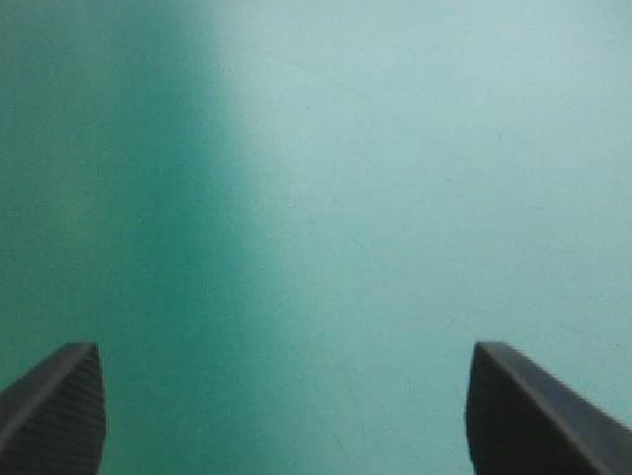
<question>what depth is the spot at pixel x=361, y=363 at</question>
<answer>roughly 25.7 cm</answer>
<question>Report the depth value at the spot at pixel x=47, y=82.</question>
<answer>roughly 46.4 cm</answer>
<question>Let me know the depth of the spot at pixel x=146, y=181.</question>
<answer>roughly 36.1 cm</answer>
